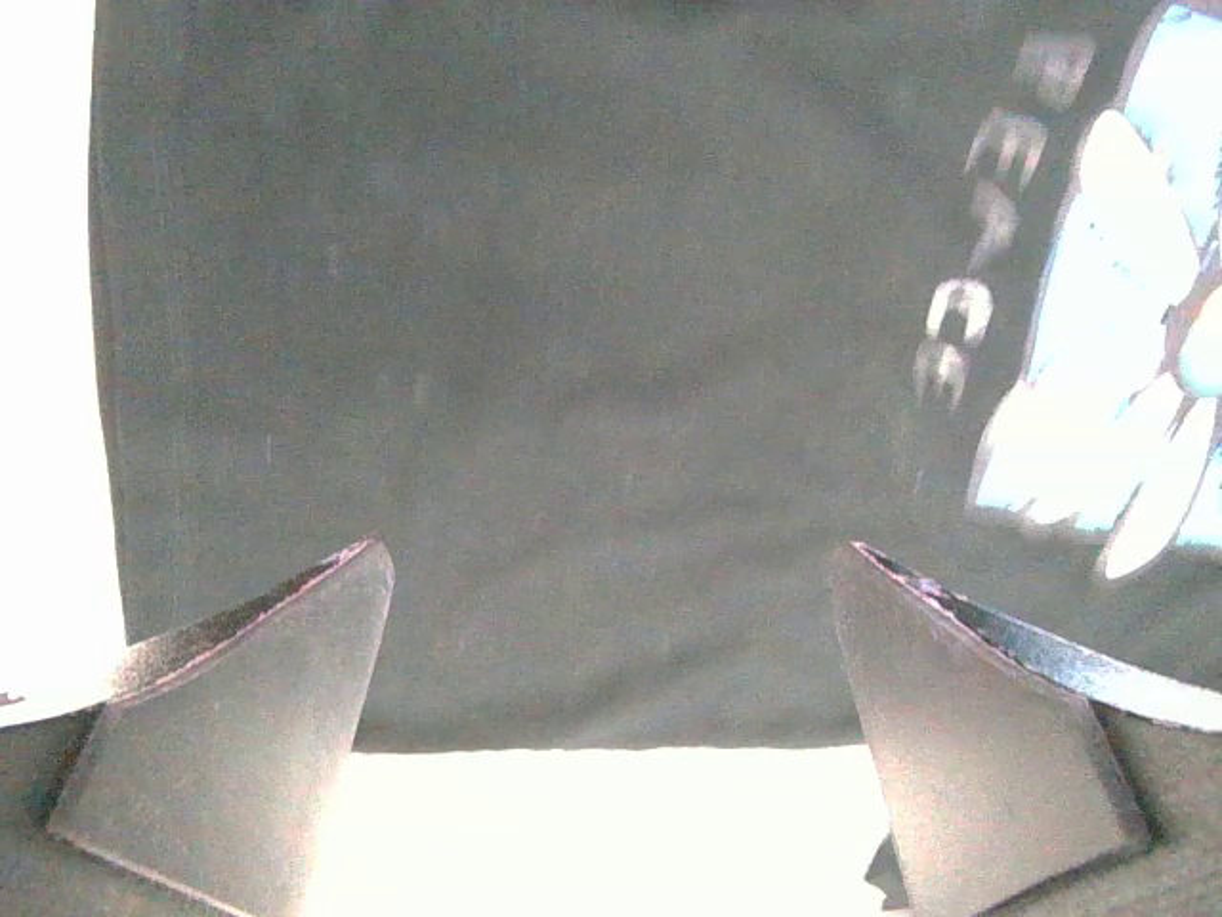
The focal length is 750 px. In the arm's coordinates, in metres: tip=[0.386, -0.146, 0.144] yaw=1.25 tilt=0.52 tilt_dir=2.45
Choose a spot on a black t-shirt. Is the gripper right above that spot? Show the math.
Black t-shirt: at (575, 300)
Going straight down, the gripper lands at: (538, 376)
Gap right in the picture ~ 0.014 m
Gap up in the picture ~ 0.026 m
Picture right, in the arm's axes = (cos(yaw), sin(yaw)) = (cos(1.25), sin(1.25)) = (0.315, 0.949)
Picture up, in the arm's axes = (-sin(yaw), cos(yaw)) = (-0.949, 0.315)
Move = gap right * picture right + gap up * picture up = 0.014 * (0.315, 0.949) + 0.026 * (-0.949, 0.315) = (-0.020, 0.021) m
New position = tip + move = (0.386, -0.146) + (-0.020, 0.021) = (0.366, -0.125) m
Distance to move = sqrt((-0.020)**2 + 0.021**2) = 0.029 m
Lined up (within 0.02 m)? 0.029 >= 0.02, so no
